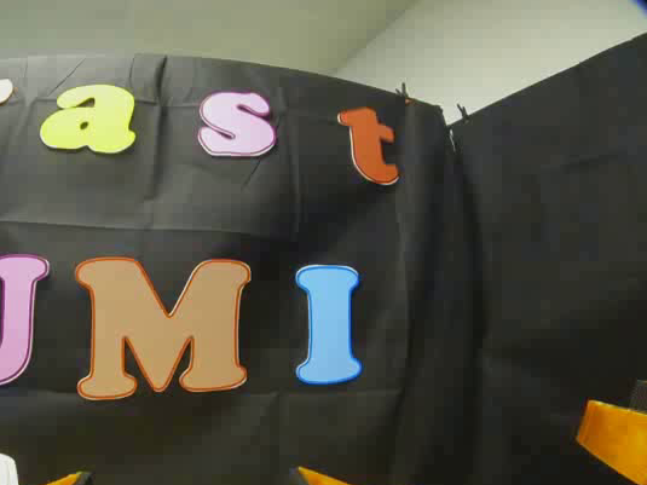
> How far away from the viewer does the surface at (41, 58) sit? Round it. Don't use digits.
Seventy-three centimetres
> Check: the surface at (357, 414) nearer than 43 centimetres to camera?
No
> Which is nearer to us in this shot, the surface at (28, 205) or the surface at (121, 27)?
The surface at (28, 205)
> Measure the straight-line distance from the surface at (121, 27) to the surface at (415, 102). Round it. Don't use digits.
One hundred sixty-one centimetres
> Does the surface at (346, 362) or the surface at (142, 445) sit farther from the camera?
The surface at (346, 362)
> Work out how far the surface at (415, 102) is from the camera's viewpoint. Round it. Don't use digits.
One hundred centimetres
> Measure the straight-line distance from the surface at (142, 445) to the surface at (346, 362). Round it. Don't use digits.
Forty-five centimetres
